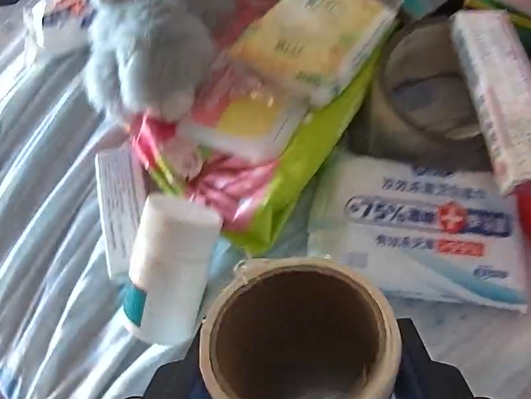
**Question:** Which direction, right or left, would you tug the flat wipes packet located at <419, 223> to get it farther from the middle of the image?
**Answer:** right

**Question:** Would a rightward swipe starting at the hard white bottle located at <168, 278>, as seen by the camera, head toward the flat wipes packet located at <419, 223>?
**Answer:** yes

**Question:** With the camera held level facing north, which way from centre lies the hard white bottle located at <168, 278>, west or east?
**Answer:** west

